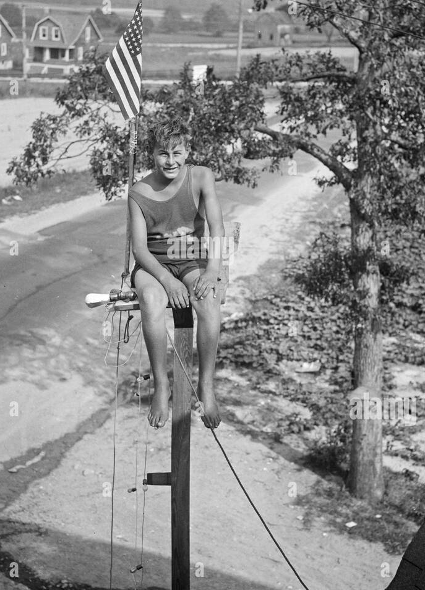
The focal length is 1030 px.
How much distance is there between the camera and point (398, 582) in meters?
6.57

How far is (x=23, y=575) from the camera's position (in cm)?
1181

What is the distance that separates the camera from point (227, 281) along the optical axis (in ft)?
25.5

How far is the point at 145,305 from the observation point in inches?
288

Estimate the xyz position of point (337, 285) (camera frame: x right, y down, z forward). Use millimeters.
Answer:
(1796, -138, 14812)

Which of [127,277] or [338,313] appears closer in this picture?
[127,277]

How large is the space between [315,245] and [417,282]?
356 inches

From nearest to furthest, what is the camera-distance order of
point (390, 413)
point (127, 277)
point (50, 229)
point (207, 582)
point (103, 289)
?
point (127, 277) < point (207, 582) < point (390, 413) < point (103, 289) < point (50, 229)

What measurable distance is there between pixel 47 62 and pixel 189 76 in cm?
5768

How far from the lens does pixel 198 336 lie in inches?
291

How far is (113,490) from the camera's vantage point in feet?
44.1

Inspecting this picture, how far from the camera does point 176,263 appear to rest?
765 cm

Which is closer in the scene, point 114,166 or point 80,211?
point 114,166

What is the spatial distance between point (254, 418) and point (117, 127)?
546 cm

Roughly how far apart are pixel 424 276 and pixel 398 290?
2.51m

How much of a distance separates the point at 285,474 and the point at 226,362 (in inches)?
156

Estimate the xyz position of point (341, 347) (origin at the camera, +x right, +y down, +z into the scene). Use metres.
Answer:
(2.43, 1.00, 19.46)

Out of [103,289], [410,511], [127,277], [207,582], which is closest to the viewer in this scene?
[127,277]

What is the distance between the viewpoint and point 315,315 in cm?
2093

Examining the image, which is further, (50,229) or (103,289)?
(50,229)

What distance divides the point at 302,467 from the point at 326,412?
1.69m

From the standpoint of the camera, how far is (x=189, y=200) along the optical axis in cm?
770

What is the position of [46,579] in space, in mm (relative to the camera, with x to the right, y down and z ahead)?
(-1905, 3252, 11808)
